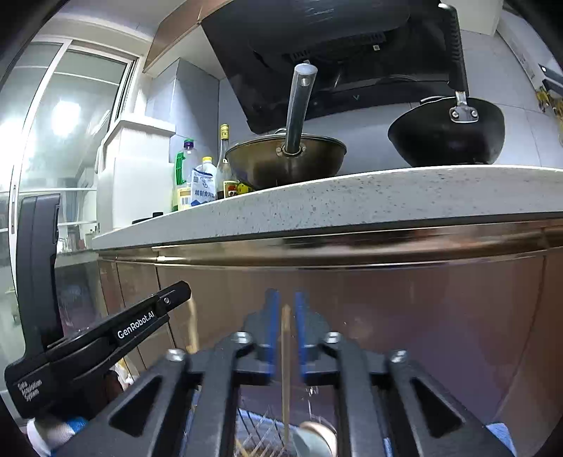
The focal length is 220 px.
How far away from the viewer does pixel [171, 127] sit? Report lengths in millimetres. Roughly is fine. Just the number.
600
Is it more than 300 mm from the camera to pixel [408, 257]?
no
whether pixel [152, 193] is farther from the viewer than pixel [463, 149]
yes
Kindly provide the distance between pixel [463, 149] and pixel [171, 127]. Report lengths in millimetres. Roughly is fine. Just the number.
827
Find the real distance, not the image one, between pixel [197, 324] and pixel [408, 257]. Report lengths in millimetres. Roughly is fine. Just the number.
305
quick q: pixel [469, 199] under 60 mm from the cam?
no
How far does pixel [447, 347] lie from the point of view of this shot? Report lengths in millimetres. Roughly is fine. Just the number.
154
